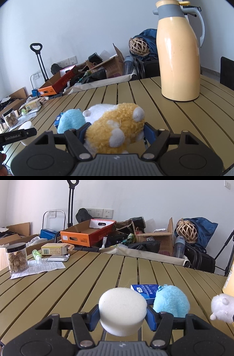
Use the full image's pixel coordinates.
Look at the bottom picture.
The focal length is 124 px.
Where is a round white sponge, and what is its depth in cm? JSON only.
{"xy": [122, 310], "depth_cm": 12.2}
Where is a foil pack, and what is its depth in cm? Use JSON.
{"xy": [57, 259], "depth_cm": 44.5}
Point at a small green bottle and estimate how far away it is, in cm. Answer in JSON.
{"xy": [37, 254], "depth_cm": 42.2}
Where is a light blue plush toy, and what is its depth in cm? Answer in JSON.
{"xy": [171, 302], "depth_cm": 22.5}
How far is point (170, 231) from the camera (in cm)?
74.5
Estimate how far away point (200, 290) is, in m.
0.37
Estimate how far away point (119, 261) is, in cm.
51.8
